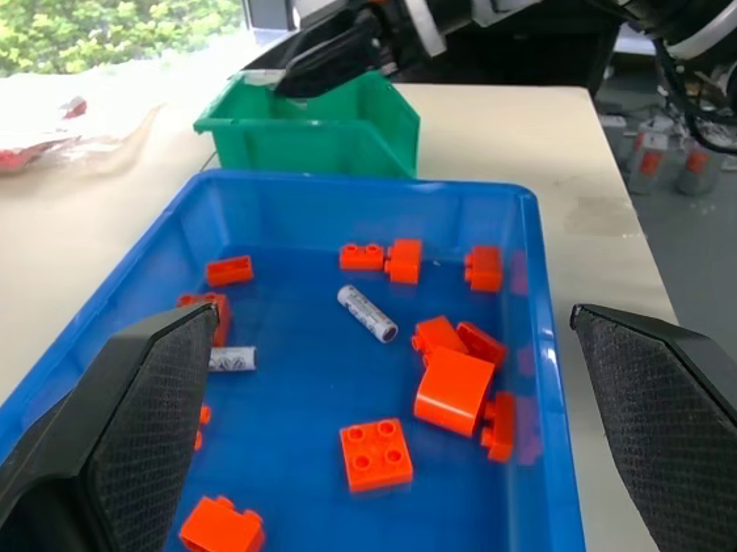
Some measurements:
| true distance the point at (x=673, y=510) to the blue bin located at (x=556, y=397) | 141 millimetres |
| the point at (x=502, y=428) depth from viewpoint | 240 millimetres |
| line length the point at (x=243, y=390) to the batteries located at (x=365, y=314) | 82 millimetres |
| distance from camera to the blue bin located at (x=556, y=397) | 208 millimetres |
| the batteries located at (x=365, y=314) depth estimate | 305 millimetres |
| distance camera to the point at (x=243, y=390) | 276 millimetres |
